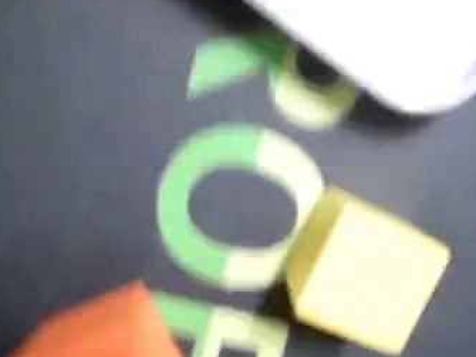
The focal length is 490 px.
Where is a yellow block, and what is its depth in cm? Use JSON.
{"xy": [361, 269], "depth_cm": 10.8}
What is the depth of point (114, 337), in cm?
10.4
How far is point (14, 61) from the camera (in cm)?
11.1
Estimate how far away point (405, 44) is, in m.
0.12
